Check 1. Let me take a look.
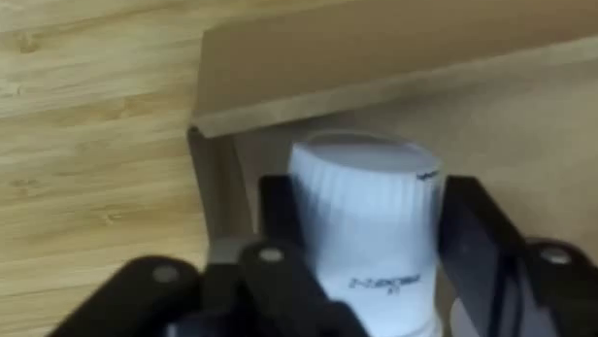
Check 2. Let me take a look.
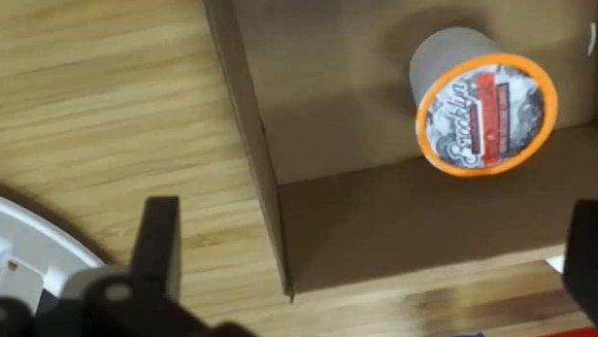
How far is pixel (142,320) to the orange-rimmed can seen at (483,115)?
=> That's roughly 18.4 cm.
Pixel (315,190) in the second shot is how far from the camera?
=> Somewhere near 32.1 cm.
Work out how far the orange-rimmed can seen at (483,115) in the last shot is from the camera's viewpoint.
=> The depth is 26.2 cm.
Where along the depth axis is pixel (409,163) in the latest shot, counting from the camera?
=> Maybe 32.5 cm.
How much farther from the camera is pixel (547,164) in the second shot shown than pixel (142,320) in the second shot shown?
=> 20.0 cm more distance.
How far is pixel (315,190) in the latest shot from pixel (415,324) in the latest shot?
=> That's roughly 11.3 cm.
